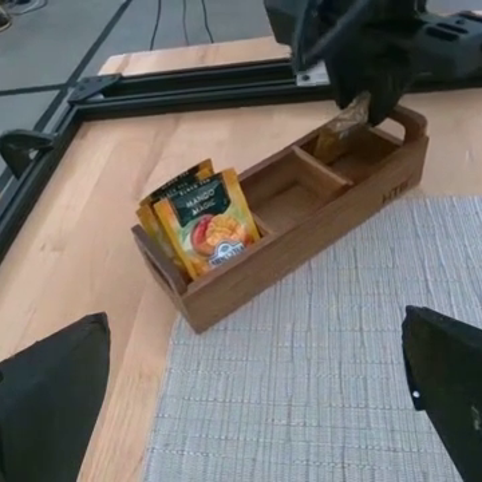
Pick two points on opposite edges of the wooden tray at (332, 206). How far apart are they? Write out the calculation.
Physical size ≈ 9.3 cm
Opposite edges: (268, 158), (318, 252)
Size in the image = √((318 − 268)² + (252 − 158)²) = 106 px
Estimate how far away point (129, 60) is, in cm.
66.5
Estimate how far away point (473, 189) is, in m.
0.367
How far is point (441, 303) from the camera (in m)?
0.304
